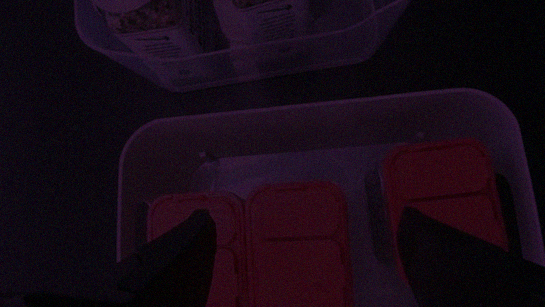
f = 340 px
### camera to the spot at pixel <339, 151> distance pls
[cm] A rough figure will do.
About 24 centimeters.

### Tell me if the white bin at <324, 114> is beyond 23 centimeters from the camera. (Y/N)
N.

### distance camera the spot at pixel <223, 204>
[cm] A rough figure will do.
About 16 centimeters.

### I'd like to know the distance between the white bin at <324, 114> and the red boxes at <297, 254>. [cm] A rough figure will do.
About 7 centimeters.

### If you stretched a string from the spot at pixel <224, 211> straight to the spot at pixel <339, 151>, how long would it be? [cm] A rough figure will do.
About 11 centimeters.

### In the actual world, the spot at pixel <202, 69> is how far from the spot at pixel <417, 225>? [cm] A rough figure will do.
About 18 centimeters.

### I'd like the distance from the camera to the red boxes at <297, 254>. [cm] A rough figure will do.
About 15 centimeters.

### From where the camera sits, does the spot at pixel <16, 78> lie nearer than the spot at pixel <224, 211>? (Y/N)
N.

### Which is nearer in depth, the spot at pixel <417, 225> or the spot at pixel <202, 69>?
The spot at pixel <417, 225>.

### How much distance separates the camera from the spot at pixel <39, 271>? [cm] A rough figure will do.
About 25 centimeters.

